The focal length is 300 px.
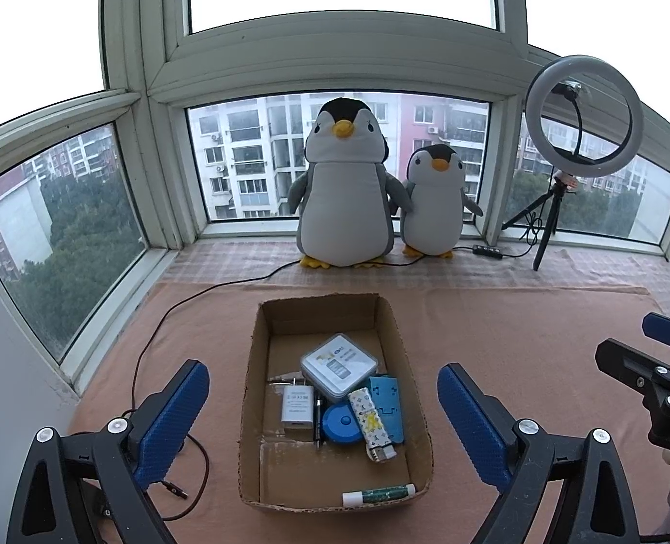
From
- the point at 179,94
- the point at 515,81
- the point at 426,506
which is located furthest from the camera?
the point at 179,94

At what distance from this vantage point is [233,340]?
412mm

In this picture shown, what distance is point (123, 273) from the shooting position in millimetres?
502

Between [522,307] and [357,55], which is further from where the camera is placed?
[522,307]

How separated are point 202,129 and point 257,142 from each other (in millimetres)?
129

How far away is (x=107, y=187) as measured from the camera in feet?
1.445

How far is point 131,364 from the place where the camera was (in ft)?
1.191

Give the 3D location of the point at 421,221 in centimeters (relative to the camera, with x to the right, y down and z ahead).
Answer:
(16.0, -9.4, 52.7)

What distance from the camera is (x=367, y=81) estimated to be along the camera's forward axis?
0.451 meters

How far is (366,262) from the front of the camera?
0.558 meters

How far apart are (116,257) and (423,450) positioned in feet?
2.005

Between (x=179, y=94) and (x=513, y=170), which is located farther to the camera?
(x=513, y=170)

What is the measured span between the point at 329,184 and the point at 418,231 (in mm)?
190

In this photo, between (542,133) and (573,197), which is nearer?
(542,133)

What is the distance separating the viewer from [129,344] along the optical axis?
1.295 feet

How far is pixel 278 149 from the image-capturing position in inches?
22.76

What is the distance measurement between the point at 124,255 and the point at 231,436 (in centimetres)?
44.4

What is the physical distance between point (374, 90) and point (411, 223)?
26.4 cm

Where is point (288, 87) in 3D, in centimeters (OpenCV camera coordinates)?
(-8.1, -34.1, 46.6)

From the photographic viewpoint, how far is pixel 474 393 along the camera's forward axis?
0.081 metres

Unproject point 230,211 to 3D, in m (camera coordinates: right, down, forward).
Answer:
(-0.248, -0.145, 0.669)

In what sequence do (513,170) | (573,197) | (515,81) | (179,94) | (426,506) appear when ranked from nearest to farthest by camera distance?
(426,506) < (515,81) < (179,94) < (513,170) < (573,197)

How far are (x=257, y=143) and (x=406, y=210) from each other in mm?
336
